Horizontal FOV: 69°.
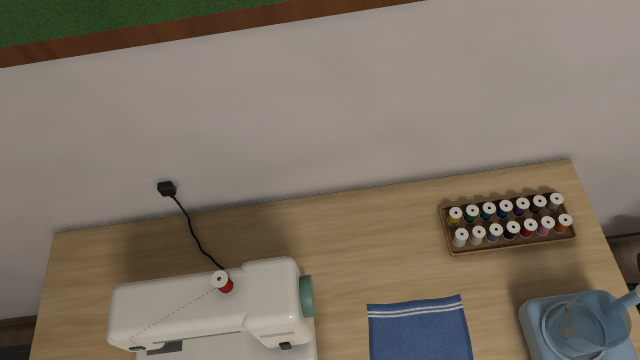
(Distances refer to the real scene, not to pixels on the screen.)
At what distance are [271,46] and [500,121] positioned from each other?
562 millimetres

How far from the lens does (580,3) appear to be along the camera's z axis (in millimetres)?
772

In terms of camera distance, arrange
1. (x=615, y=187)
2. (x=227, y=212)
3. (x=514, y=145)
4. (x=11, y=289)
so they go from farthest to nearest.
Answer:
(x=11, y=289), (x=615, y=187), (x=227, y=212), (x=514, y=145)

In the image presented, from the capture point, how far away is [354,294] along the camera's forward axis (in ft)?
3.605

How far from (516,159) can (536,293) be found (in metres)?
0.344

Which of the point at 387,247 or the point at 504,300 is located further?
the point at 387,247

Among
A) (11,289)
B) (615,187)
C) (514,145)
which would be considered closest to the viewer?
(514,145)

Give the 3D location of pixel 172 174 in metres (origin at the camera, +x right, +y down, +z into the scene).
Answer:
(-0.347, -0.013, 1.092)

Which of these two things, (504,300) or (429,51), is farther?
(504,300)

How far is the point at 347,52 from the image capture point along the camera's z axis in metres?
0.812

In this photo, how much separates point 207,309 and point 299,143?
0.403 metres

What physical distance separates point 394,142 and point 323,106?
0.738ft

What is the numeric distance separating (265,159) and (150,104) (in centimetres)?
29.6

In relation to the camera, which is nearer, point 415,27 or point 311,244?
point 415,27

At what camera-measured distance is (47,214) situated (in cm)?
119.3

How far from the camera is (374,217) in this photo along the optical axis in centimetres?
119.0

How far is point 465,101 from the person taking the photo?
968mm

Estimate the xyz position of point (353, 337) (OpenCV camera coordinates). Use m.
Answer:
(0.076, 0.356, 1.051)

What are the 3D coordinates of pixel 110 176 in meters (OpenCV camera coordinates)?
(-0.483, -0.008, 1.072)

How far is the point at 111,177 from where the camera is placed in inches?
42.35

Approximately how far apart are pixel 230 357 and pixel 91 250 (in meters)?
0.511

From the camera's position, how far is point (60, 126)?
2.959ft

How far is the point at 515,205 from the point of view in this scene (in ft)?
3.689
